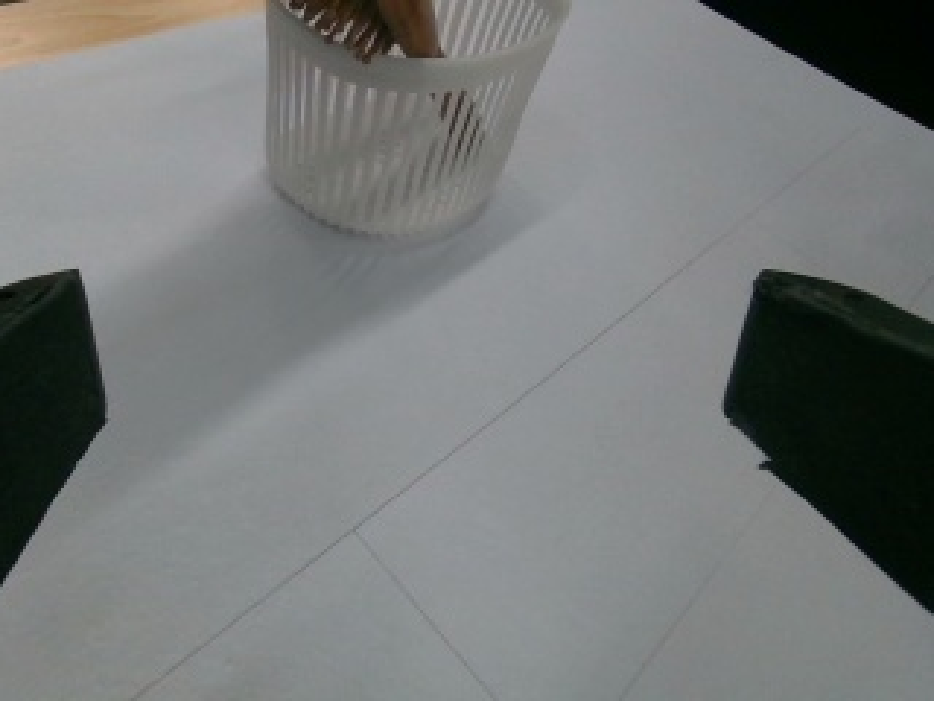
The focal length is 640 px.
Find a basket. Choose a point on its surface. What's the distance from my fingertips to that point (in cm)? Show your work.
Where the fingertips would meet: pixel (401, 323), depth ≈ 10.8 cm
Basket: pixel (398, 138), depth ≈ 24.9 cm
Ahead = object depth − fingertip depth = 24.9 − 10.8 = 14.1 cm
Right of the fingertips ≈ 0.5 cm
Down from the fingertips ≈ -7.9 cm
Distance = √(ahead² + right² + down²) = √(14.1² + 0.5² + (-7.9)²) = 16.2 cm
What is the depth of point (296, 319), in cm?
26.3
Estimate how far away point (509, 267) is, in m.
0.304
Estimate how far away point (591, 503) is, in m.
0.235
